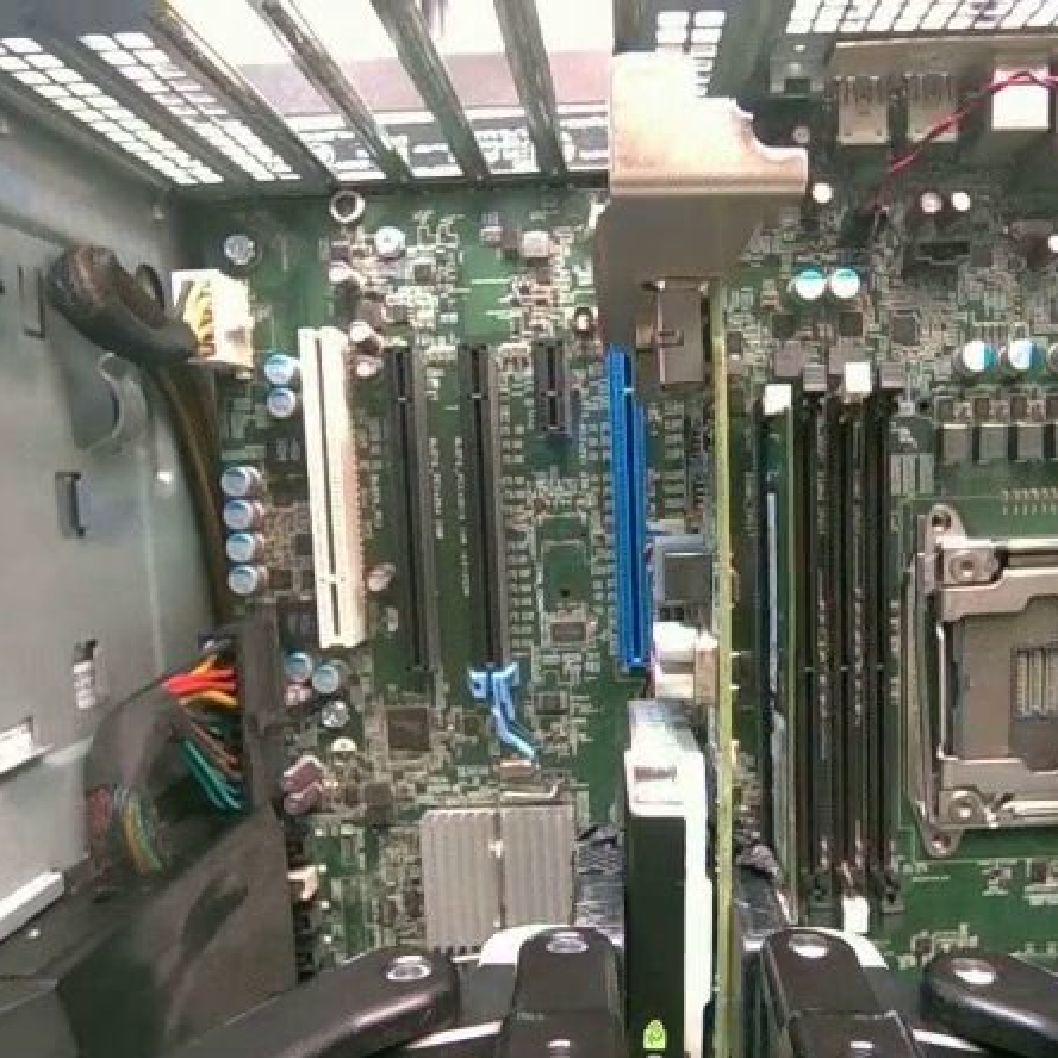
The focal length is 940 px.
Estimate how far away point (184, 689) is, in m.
0.228
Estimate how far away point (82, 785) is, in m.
0.205
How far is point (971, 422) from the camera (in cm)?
26.2
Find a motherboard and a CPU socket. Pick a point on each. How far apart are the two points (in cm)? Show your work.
Motherboard: pixel (1037, 391), depth: about 26.1 cm
CPU socket: pixel (1042, 637), depth: about 26.7 cm
Offset in the image plane: about 6.9 cm
Depth offset = 26.7 - 26.1 = 0.6 cm
Straight-line distance = sqrt(offset in the image plane^2 + depth offset^2) = sqrt(6.9^2 + 0.6^2) = 6.9 cm
